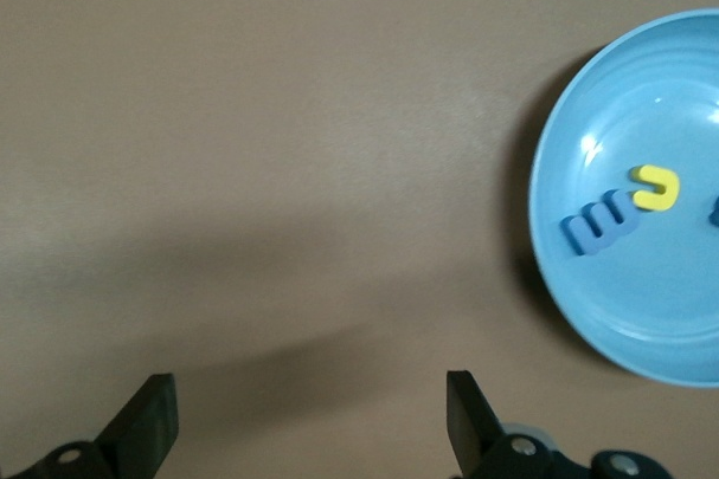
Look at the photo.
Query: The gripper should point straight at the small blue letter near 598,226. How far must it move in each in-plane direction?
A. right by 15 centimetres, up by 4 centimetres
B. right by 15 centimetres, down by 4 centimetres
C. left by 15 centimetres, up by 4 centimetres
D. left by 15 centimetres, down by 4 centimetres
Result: A. right by 15 centimetres, up by 4 centimetres
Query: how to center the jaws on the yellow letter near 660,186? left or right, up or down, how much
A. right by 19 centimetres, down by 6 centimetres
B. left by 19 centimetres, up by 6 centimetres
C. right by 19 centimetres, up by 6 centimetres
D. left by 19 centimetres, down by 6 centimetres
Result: C. right by 19 centimetres, up by 6 centimetres
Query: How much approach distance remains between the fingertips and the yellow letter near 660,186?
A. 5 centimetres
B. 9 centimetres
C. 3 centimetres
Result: B. 9 centimetres
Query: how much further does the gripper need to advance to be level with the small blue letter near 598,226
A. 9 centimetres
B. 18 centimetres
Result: A. 9 centimetres
